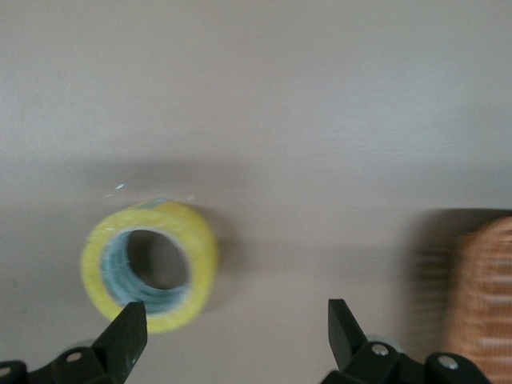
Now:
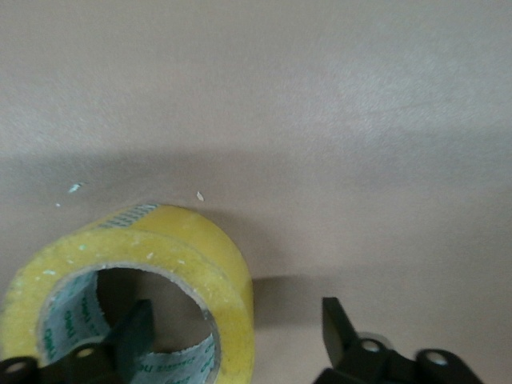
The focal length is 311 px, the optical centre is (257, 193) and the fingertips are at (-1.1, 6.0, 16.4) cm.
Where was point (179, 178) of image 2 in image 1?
[181, 185]
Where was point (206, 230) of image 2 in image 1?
[193, 215]
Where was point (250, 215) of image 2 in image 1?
[220, 210]
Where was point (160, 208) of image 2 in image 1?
[168, 201]
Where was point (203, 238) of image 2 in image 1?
[191, 219]
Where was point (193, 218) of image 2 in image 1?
[186, 208]
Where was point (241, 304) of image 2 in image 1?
[206, 254]
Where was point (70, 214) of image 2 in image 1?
[116, 201]
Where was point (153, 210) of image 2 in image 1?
[164, 202]
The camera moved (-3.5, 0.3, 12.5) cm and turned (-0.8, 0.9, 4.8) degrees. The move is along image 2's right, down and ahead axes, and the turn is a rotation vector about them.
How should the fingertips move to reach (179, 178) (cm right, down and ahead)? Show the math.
Match in image 1: (181, 185)
Lens distortion: small
Corrected for the turn = (181, 185) rotated by (0.8, -0.9, -4.8) degrees = (175, 187)
Parallax in y = 187 - 178 = 9 px, too small to triangulate
Depth ~ 16.5 cm
Right of the camera = (x - centre x) * depth / focal length = (179 - 257) * 16.5 / 311 = -4.1 cm
Down from the camera = (y - centre y) * depth / focal length = (178 - 193) * 16.5 / 311 = -0.8 cm
Offset = (right, down, depth) - fingertips = (-4.1, -0.8, 16.5) - (-1.1, 6.0, 16.4) = (-3.0, -6.8, 0.1) cm
If I closed now, would that point be between the fingertips? no
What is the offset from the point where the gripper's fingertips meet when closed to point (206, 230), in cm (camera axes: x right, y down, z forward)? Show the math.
Match in image 1: (193, 215)
Lens distortion: small, but the shift is too small to rely on once the turn is undone
Depth ~ 15.6 cm
Right of the camera = (x - centre x) * depth / focal length = (206 - 257) * 15.6 / 311 = -2.6 cm
Down from the camera = (y - centre y) * depth / focal length = (230 - 193) * 15.6 / 311 = 1.9 cm
Offset = (right, down, depth) - fingertips = (-2.6, 1.9, 15.6) - (-1.1, 6.0, 16.4) = (-1.5, -4.1, -0.8) cm
If I closed now, would that point be between the fingertips? no
